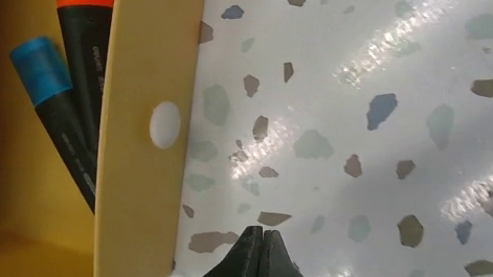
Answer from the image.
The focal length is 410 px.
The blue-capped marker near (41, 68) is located 16.1 cm from the end effector's fingertips.
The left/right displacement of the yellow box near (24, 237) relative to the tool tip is 15.4 cm left.
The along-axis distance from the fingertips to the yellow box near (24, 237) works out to 5.7 cm.
